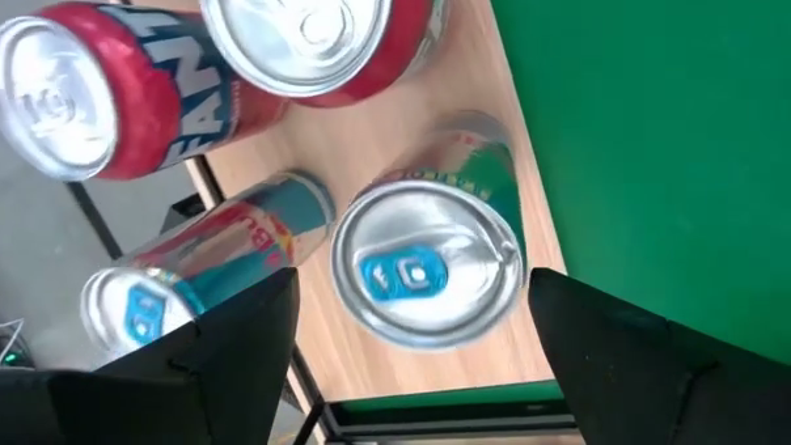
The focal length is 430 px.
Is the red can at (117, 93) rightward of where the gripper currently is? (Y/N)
N
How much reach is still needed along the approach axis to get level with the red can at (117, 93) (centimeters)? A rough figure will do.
5
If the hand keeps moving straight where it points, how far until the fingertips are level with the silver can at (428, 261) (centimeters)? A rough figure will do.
3
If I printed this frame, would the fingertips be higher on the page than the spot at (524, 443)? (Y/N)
Y
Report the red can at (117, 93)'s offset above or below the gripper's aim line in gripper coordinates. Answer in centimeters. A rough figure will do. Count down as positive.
-4
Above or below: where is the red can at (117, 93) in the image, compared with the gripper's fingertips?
above
